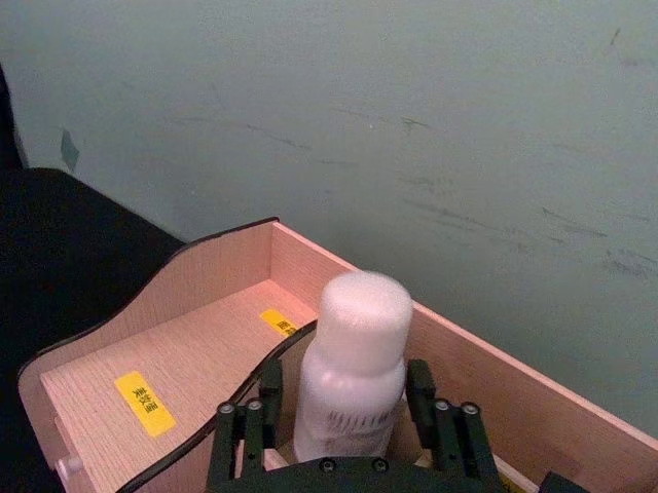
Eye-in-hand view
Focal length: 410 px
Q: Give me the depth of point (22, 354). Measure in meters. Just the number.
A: 0.355
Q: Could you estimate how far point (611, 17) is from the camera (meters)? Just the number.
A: 0.212
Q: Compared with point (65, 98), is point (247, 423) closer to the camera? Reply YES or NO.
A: YES
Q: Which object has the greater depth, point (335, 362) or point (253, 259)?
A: point (253, 259)
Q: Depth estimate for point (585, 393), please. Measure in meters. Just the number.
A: 0.291
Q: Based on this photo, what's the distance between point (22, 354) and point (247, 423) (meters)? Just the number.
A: 0.332
